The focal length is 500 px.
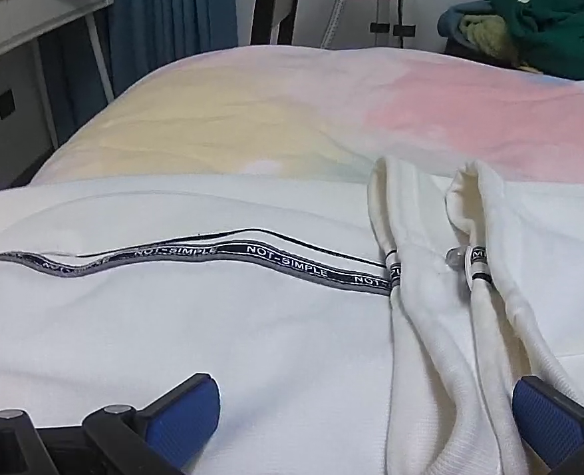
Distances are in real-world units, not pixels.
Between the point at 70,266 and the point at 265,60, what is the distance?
381 millimetres

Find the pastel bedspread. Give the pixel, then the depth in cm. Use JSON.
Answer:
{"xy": [430, 120], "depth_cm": 46.5}

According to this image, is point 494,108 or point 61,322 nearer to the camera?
point 61,322

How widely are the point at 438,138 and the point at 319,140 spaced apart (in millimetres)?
113

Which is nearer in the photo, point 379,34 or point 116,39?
point 379,34

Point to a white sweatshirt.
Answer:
[163,333]

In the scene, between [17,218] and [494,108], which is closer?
[17,218]

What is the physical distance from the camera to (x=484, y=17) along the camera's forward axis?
1345 mm

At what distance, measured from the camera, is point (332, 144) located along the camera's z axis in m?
0.42

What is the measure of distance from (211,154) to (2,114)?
5.791 feet

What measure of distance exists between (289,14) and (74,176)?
1047 mm

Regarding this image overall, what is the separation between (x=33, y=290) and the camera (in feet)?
0.75

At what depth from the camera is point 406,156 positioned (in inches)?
16.37

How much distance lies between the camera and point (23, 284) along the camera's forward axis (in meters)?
0.23

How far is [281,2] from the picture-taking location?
1.04 meters

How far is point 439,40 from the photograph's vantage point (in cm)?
162.2

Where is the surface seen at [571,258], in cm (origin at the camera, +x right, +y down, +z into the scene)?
(13.2, 0.9, 21.1)

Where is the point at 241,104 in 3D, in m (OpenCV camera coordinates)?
(-0.051, -0.127, 0.466)

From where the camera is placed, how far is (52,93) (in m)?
1.94
